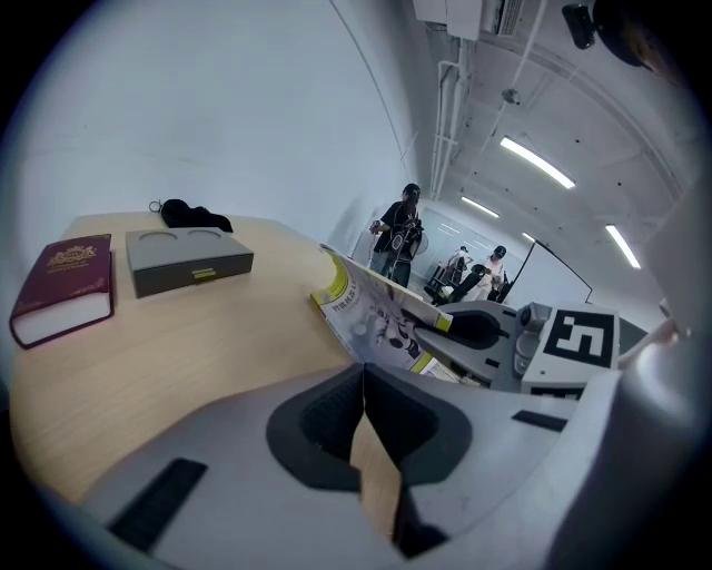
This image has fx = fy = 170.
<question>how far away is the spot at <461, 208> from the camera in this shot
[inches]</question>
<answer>The camera sees the spot at <461, 208> at a depth of 171.9 inches.</answer>
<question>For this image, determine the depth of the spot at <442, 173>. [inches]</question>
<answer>From the viewpoint of this photo, the spot at <442, 173> is 124.6 inches away.</answer>
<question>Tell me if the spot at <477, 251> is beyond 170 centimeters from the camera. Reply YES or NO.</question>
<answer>YES.</answer>
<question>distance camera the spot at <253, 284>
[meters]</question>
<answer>The distance between the lens and the spot at <253, 284> is 0.314 meters.</answer>
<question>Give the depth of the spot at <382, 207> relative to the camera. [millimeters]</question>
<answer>The distance between the lens and the spot at <382, 207> is 2550 millimeters.</answer>
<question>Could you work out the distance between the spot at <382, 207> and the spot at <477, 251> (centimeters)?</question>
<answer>Taking depth into account, the spot at <382, 207> and the spot at <477, 251> are 354.0 centimeters apart.</answer>
